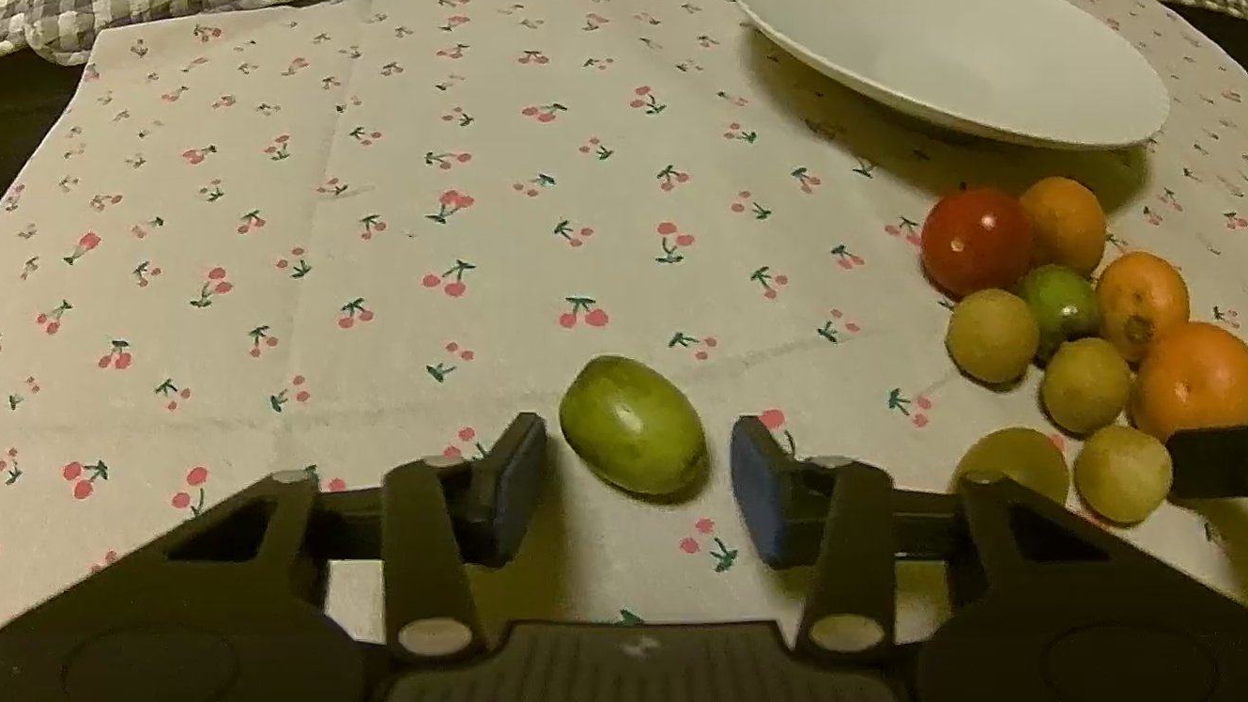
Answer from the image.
> In the camera view, which way is the red tomato at <975, 239> from the oval green fruit at <630, 425>: left or right?
A) right
B) left
A) right
> Robot gripper fingers open to 6cm: is the oval green fruit at <630, 425> too wide to fit between them?
A) No
B) Yes
A) No
> Is the white plate at <954, 43> a place that the red tomato at <975, 239> reaches by moving closer to the camera or farther from the camera?
A) closer
B) farther
B) farther
> The white plate at <954, 43> stays put; if you carried the oval green fruit at <630, 425> there, would you move it right or left across the image?
A) left
B) right
B) right
> As seen in the frame, should the oval green fruit at <630, 425> be carried up or down to reach the white plate at <954, 43>?
A) up
B) down
A) up
> vertically in the picture, does the red tomato at <975, 239> go down or up to reach the white plate at <954, 43>?
A) down
B) up
B) up
> Imagine the robot picked up the white plate at <954, 43> and placed it at the oval green fruit at <630, 425>. Would it have moved the object closer to the camera or farther from the camera?
A) farther
B) closer
B) closer
